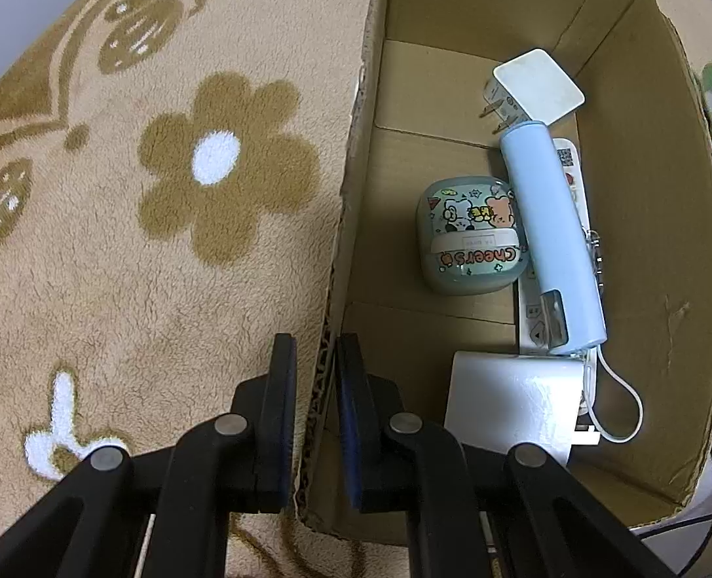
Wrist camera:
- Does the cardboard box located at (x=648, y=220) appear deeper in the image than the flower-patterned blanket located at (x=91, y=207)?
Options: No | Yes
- No
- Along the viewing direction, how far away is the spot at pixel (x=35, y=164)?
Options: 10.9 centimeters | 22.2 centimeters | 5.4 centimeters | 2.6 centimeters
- 22.2 centimeters
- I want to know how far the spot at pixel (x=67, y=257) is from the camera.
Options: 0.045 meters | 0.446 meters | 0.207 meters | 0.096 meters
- 0.207 meters
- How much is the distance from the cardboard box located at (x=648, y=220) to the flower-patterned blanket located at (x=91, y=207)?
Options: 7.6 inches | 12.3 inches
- 12.3 inches
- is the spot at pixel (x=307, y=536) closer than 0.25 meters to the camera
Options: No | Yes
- Yes
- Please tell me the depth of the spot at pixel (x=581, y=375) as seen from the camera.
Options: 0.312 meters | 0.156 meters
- 0.156 meters
